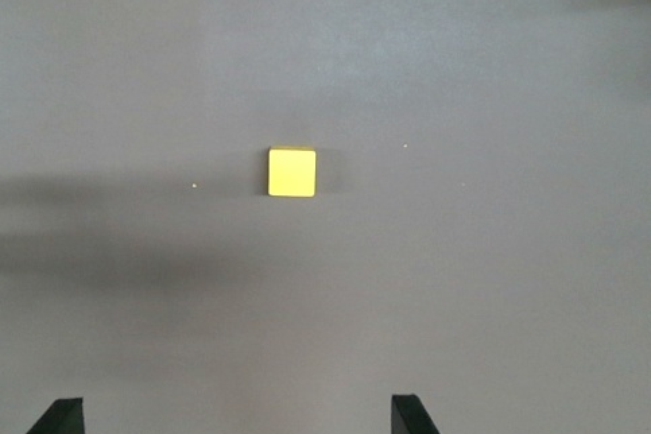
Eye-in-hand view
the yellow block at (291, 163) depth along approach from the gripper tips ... 40.6 cm
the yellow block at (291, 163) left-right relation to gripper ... right
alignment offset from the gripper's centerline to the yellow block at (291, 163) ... 3.5 cm right and 7.0 cm up
